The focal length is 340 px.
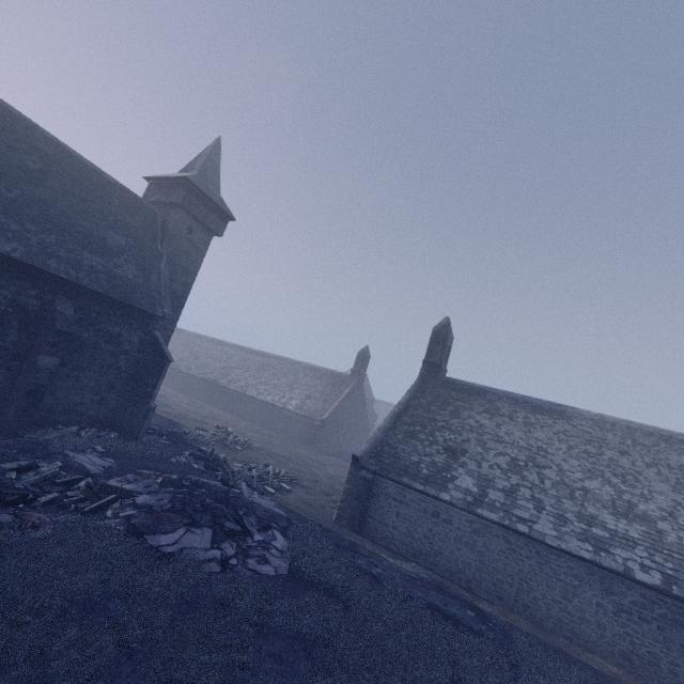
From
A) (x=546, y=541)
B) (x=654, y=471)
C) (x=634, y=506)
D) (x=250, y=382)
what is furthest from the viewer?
(x=250, y=382)

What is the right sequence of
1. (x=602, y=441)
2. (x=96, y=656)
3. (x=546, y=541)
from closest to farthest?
(x=96, y=656) < (x=546, y=541) < (x=602, y=441)

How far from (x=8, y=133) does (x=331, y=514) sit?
74.1 ft

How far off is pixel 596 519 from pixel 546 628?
441 centimetres

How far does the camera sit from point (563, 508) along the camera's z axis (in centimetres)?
1397

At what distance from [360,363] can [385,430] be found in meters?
24.2

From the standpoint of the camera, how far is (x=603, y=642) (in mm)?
11578

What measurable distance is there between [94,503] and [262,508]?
5987 millimetres

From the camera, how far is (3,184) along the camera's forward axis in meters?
13.9

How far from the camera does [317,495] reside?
19812 millimetres

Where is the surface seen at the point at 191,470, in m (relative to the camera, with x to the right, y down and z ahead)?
(-7.52, 6.45, 17.12)

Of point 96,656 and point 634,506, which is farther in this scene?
point 634,506

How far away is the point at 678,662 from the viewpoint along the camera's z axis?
10.8 m

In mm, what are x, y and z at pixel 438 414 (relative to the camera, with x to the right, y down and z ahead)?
(5515, 4113, 19500)

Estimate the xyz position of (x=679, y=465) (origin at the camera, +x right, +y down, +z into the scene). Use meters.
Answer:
(15.27, 5.59, 15.49)

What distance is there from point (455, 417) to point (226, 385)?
1275 inches

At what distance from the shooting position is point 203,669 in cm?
614

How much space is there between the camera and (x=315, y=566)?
11.2m

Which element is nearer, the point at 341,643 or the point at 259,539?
the point at 341,643

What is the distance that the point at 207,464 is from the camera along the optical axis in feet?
58.6

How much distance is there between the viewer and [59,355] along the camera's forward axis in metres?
14.4

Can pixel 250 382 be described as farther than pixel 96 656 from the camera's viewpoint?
Yes

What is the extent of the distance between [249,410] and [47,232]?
29.1 meters
